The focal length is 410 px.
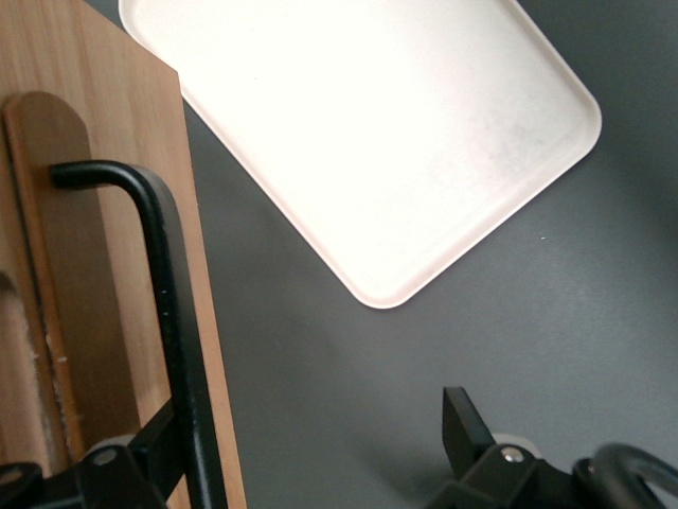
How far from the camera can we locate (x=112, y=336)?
0.471ft

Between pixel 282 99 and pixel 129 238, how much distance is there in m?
0.253

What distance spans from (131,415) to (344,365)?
0.907ft

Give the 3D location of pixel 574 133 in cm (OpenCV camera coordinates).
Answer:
(20.6, -10.9, 36.1)

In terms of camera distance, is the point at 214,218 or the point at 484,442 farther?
the point at 214,218

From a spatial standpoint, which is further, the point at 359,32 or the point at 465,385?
the point at 465,385

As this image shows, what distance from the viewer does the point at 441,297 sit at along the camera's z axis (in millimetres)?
391

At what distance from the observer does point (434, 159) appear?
0.374m

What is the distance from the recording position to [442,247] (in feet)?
1.261

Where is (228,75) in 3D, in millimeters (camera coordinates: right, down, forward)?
(-107, -165, 374)

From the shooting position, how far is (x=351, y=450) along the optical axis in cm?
42.0

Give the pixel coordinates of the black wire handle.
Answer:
(171, 308)

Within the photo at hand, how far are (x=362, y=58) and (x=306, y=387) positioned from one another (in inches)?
12.58

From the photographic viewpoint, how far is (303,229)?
1.280 ft

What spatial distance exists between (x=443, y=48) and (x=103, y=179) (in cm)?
32.8

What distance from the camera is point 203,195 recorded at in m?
0.394

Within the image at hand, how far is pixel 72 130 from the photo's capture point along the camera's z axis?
139 mm

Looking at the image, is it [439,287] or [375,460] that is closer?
[439,287]
